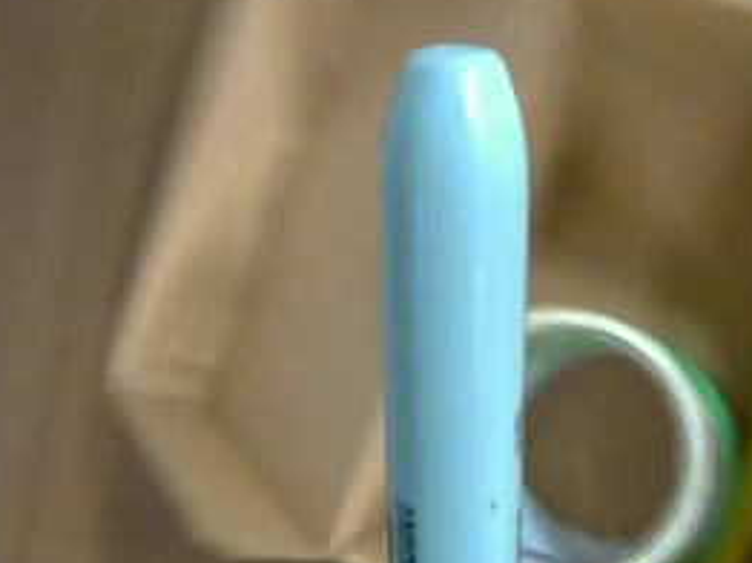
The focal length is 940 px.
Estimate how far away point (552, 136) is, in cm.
35.0
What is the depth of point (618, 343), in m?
0.285
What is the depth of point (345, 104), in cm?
35.2
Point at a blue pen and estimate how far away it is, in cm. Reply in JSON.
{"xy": [457, 205], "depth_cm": 6.7}
